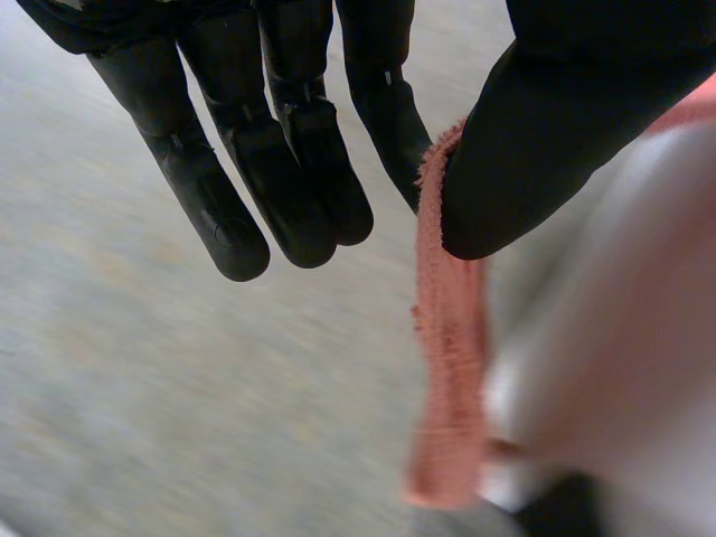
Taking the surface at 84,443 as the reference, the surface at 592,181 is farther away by 0.123 metres.
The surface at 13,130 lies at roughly 0.514 metres from the camera.
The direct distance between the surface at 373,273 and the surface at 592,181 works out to 0.336 metres.
